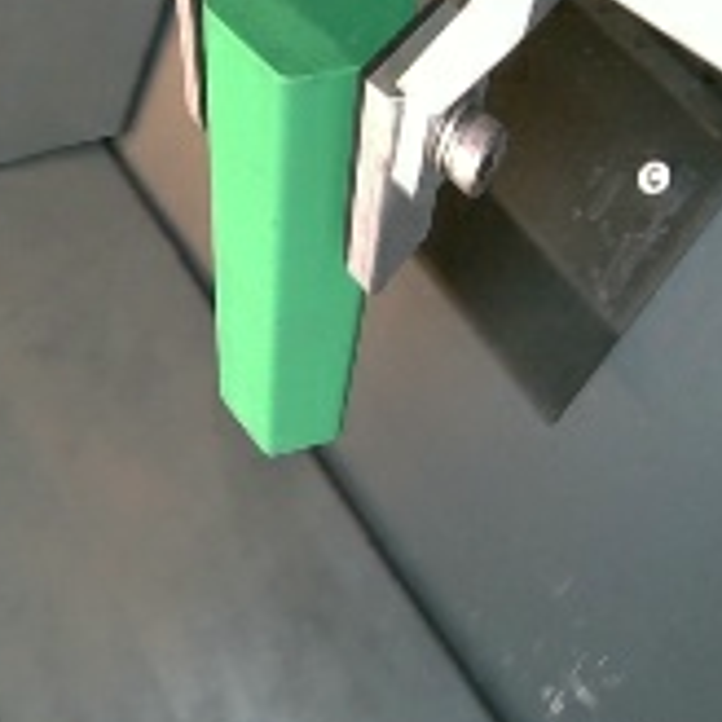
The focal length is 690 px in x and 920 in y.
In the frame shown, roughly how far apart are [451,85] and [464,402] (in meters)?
0.25

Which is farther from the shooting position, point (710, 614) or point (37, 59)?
point (37, 59)

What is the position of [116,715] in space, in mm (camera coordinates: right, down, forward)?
(-126, 137, 350)

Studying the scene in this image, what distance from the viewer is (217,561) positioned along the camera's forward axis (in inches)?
14.55

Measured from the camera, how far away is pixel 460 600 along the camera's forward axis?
1.197 ft

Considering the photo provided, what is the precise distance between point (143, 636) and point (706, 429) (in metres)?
0.28

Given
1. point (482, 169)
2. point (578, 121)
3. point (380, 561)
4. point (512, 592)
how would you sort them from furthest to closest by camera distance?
point (380, 561)
point (512, 592)
point (578, 121)
point (482, 169)

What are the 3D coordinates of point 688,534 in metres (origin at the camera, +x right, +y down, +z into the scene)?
(0.132, 0.052, 0.304)

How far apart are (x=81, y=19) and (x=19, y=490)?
0.21 metres

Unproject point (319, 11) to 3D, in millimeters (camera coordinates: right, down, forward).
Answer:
(-7, -46, 117)

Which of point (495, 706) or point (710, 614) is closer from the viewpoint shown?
point (710, 614)

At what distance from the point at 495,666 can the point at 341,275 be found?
259mm

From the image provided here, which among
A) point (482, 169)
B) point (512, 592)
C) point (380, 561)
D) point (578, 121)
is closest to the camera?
point (482, 169)

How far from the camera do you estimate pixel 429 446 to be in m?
0.36

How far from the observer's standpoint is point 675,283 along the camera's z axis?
0.944ft

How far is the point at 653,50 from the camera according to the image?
225 millimetres

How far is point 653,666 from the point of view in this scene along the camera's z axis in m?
0.32

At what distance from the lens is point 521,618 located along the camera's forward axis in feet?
1.15

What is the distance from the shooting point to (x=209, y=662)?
358mm

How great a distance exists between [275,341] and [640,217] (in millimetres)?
185

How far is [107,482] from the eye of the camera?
0.38 m

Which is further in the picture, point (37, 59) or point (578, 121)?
point (37, 59)
